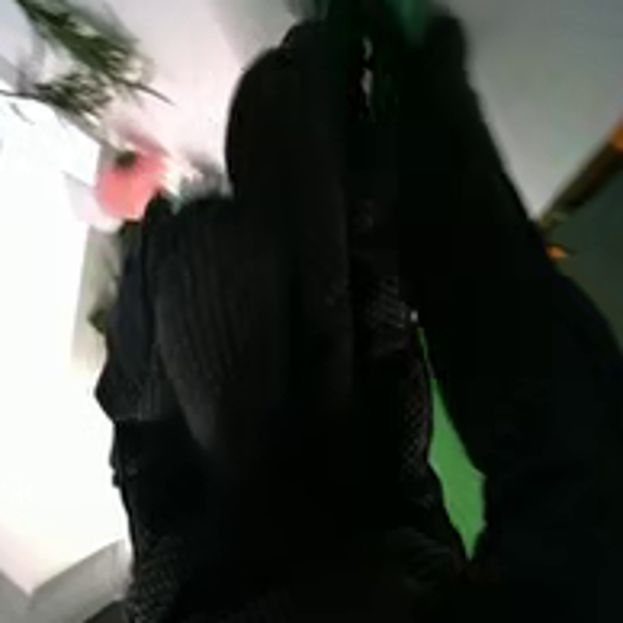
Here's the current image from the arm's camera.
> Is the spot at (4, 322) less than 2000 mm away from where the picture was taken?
no
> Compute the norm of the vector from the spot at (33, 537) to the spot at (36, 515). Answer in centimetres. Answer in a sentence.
The distance from the spot at (33, 537) to the spot at (36, 515) is 9.2 cm.
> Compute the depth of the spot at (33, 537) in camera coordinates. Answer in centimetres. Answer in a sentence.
Measured from the camera, the spot at (33, 537) is 246.3 cm away.
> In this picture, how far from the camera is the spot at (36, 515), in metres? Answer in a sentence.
The spot at (36, 515) appears at a camera distance of 2.467 m.
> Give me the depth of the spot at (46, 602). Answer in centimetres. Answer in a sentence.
From the lens, the spot at (46, 602) is about 251.5 cm away.
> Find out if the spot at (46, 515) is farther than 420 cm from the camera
no
